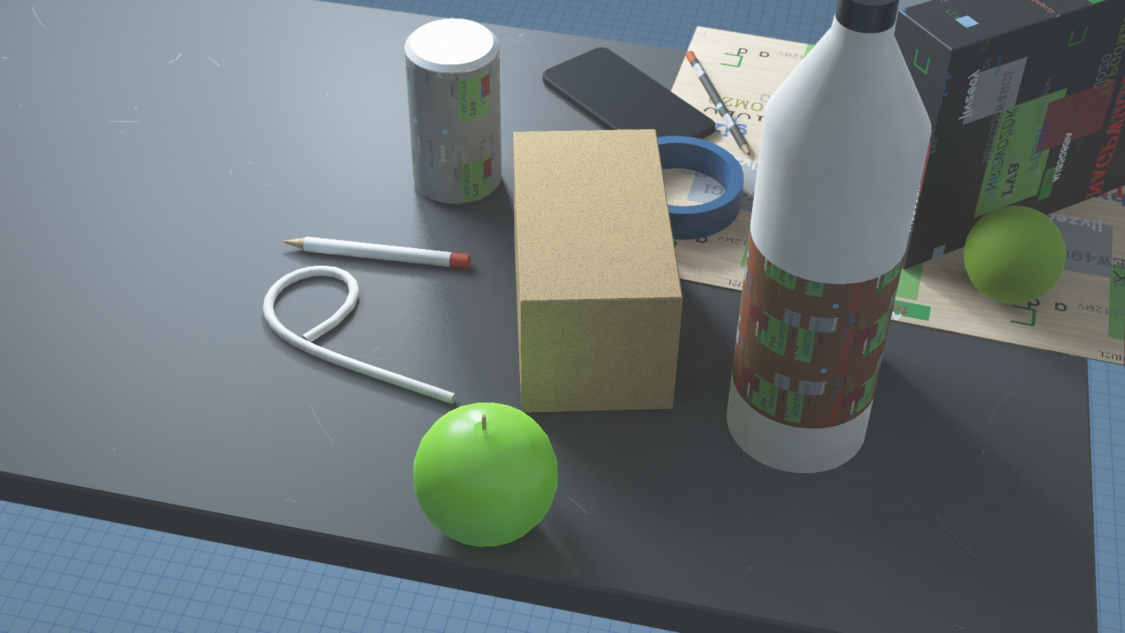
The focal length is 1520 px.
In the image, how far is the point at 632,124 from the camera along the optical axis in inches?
46.52

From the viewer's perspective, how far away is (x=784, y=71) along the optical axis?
1.253 metres

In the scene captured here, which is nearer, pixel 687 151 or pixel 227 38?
pixel 687 151

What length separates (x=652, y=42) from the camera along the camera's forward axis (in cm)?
302.4

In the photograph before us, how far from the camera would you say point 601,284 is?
2.988 ft

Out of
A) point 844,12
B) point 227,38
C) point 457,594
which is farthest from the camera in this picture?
point 457,594

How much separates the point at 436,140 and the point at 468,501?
1.094 ft

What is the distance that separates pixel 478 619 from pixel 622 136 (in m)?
1.115

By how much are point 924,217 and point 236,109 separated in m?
0.541

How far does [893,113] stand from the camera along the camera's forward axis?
0.771m

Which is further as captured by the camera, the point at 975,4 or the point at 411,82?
the point at 411,82

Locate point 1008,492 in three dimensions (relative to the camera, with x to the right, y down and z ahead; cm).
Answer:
(27.1, 10.7, 92.3)

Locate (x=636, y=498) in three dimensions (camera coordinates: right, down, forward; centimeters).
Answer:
(4.4, 11.0, 91.5)

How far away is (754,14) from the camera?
10.186 ft

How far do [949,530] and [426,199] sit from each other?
453 mm

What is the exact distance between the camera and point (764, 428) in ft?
3.012

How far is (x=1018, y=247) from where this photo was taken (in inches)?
39.41

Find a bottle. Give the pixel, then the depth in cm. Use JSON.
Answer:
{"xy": [827, 243], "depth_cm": 80.9}
